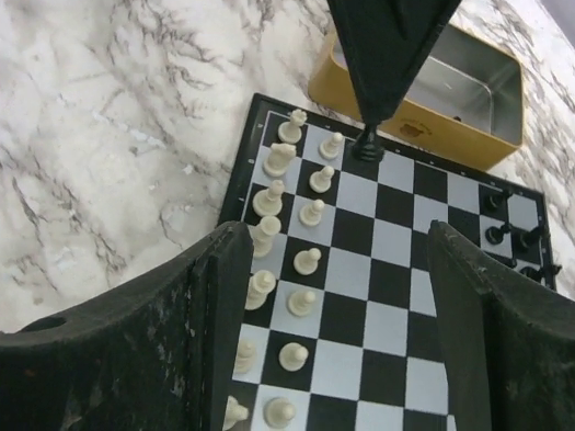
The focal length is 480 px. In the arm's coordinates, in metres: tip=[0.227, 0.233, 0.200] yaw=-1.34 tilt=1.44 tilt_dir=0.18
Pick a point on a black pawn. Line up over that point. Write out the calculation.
Black pawn: pixel (495, 233)
Spot straight below the gripper: (228, 348)
Error right in the image ≈ 0.201 m
Error up in the image ≈ 0.104 m
Image right, in the arm's axes = (cos(yaw), sin(yaw)) = (cos(-1.34), sin(-1.34)) = (0.229, -0.973)
Image up, in the arm's axes = (-sin(yaw), cos(yaw)) = (0.973, 0.229)
Move = error right · image right + error up · image up = 0.201 · (0.229, -0.973) + 0.104 · (0.973, 0.229) = (0.147, -0.172) m
Goal = tip + move = (0.227, 0.233) + (0.147, -0.172) = (0.374, 0.061) m
Distance to move = √(0.147² + (-0.172)²) = 0.226 m
Lined up to begin with (within 0.02 m)? 0.226 ≥ 0.02, so no
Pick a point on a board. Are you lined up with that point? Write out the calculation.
Board: pixel (369, 384)
Spot straight below the gripper: (228, 348)
Error right in the image ≈ 0.088 m
Error up in the image ≈ -0.018 m
Image right, in the arm's axes = (cos(yaw), sin(yaw)) = (cos(-1.34), sin(-1.34)) = (0.229, -0.973)
Image up, in the arm's axes = (-sin(yaw), cos(yaw)) = (0.973, 0.229)
Move = error right · image right + error up · image up = 0.088 · (0.229, -0.973) + (-0.018) · (0.973, 0.229) = (0.003, -0.090) m
Goal = tip + move = (0.227, 0.233) + (0.003, -0.090) = (0.230, 0.143) m
Distance to move = √(0.003² + (-0.090)²) = 0.090 m
Lined up (within 0.02 m)? 0.090 ≥ 0.02, so no
